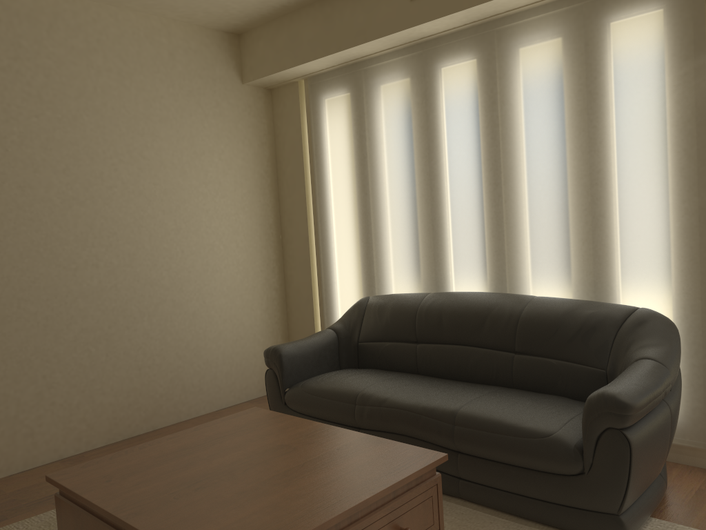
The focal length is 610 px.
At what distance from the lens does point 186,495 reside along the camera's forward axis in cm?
214

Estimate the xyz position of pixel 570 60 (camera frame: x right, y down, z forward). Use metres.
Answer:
(1.23, -1.16, 3.47)

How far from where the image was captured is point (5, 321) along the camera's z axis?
146 inches

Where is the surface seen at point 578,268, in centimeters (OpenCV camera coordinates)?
(131, 2, 354)

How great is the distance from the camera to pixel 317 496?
2057mm

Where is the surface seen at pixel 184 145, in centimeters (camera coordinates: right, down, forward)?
(-128, -91, 463)

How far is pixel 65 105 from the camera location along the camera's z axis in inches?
157

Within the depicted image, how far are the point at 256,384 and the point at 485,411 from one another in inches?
104

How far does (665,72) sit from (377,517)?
262cm

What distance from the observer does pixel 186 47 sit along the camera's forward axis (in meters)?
4.65

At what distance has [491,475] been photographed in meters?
2.86

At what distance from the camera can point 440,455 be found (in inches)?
92.3

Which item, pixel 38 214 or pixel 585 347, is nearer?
pixel 585 347

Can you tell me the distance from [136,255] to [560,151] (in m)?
2.92

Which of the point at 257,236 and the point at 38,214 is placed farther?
the point at 257,236

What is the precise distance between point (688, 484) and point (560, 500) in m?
0.87

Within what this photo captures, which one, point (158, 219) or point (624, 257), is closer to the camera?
point (624, 257)

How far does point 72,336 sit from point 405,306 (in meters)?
2.19

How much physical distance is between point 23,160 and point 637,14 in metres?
3.65

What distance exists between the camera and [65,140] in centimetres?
399

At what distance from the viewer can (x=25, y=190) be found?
3.81m

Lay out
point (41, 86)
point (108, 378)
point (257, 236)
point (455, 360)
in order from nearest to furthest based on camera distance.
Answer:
point (455, 360)
point (41, 86)
point (108, 378)
point (257, 236)

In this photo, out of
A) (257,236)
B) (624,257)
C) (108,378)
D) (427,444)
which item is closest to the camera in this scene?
(427,444)
